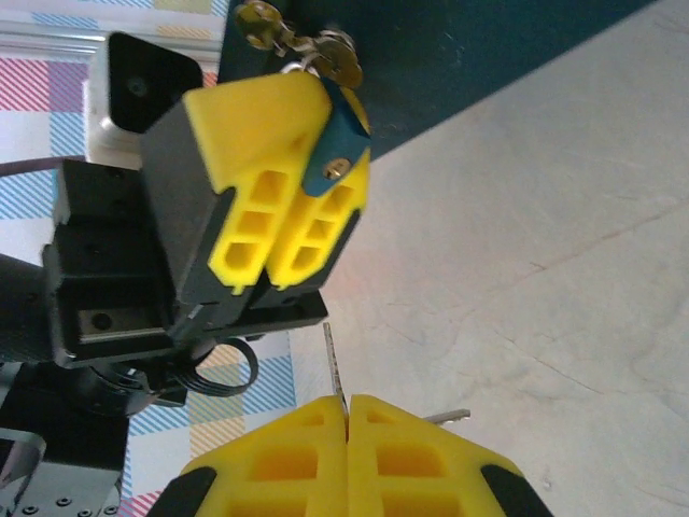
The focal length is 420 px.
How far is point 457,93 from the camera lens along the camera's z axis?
119 mm

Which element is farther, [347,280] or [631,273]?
[347,280]

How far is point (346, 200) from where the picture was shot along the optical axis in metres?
0.136

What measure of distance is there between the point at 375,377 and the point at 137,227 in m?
0.252

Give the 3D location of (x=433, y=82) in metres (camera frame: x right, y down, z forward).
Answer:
(0.026, -0.050, 0.118)

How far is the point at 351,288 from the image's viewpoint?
389 mm

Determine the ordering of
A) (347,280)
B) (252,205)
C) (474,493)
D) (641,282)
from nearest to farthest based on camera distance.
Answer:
(474,493), (252,205), (641,282), (347,280)

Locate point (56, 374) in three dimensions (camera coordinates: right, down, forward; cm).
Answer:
(-13.8, 5.6, 20.4)

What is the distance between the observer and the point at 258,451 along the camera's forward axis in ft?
0.230

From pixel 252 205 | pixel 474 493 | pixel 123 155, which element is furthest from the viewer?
pixel 123 155

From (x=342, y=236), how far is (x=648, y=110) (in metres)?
0.104

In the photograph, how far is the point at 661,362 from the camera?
0.132 m

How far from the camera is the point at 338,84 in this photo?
0.386 feet

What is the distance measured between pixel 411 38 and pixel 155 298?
0.362ft

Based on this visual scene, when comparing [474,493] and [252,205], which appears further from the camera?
[252,205]

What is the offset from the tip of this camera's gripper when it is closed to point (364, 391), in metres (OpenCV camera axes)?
(0.021, 0.082, 0.285)

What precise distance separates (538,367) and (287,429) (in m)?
0.143

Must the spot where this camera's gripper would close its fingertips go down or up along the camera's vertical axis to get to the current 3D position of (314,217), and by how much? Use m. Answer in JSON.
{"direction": "up", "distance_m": 0.048}

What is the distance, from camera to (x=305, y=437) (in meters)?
0.073

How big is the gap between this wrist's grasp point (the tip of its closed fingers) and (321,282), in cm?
7.0

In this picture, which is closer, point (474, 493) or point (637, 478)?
point (474, 493)

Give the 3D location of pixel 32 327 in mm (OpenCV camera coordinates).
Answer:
(-127, 28, 173)

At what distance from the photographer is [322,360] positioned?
0.497m

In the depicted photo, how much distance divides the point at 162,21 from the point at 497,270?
0.726m

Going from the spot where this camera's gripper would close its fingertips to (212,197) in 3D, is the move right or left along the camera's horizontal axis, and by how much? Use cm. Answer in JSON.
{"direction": "left", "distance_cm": 3.3}

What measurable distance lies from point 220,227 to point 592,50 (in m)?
0.141

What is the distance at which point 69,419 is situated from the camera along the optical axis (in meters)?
0.206
